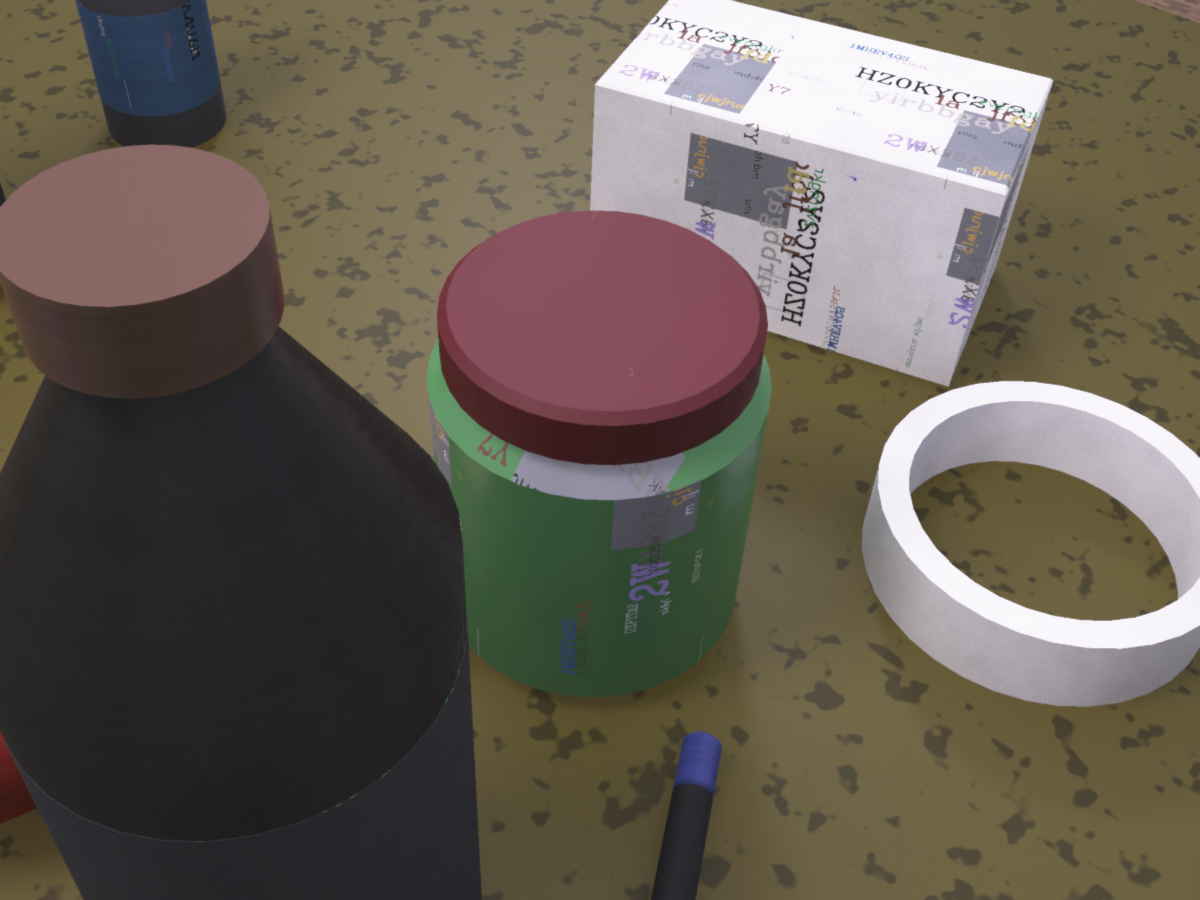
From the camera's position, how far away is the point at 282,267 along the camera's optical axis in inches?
17.43

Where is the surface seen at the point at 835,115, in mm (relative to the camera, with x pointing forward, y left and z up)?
(387, -67, 95)

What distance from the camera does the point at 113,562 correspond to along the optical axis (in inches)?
6.30

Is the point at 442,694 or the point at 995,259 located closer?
the point at 442,694

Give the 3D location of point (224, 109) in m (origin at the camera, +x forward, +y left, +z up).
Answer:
(0.499, 0.138, 0.125)

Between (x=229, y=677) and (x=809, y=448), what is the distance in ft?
0.831

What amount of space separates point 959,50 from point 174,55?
309 mm

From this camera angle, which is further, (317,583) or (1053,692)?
(1053,692)

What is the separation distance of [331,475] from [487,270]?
0.426 feet

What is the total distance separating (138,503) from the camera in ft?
0.518

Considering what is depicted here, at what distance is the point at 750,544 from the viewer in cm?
36.7

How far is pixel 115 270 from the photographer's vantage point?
0.473ft

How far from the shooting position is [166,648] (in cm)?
16.3

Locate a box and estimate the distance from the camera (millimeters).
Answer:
(823, 170), 382 millimeters

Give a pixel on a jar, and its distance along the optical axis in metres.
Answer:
(599, 445), 0.267 metres

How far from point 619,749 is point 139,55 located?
293mm

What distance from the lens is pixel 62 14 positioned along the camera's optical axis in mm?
552

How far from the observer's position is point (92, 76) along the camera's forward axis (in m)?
0.520

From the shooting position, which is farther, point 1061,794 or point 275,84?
point 275,84
